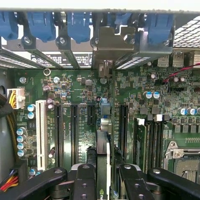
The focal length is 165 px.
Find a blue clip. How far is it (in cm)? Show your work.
Pixel: (79, 24)
Opposite edges: (67, 28), (89, 28)
Apparent size = 89 - 67 = 22 px
Actual size ≈ 1.1 cm
Depth = focal length · actual size / apparent size = 165 · 1.1 / 22 = 8.3 cm
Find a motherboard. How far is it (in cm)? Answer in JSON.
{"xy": [77, 83], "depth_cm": 20.5}
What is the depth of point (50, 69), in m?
0.202
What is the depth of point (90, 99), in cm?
20.8
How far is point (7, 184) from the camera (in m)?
0.176
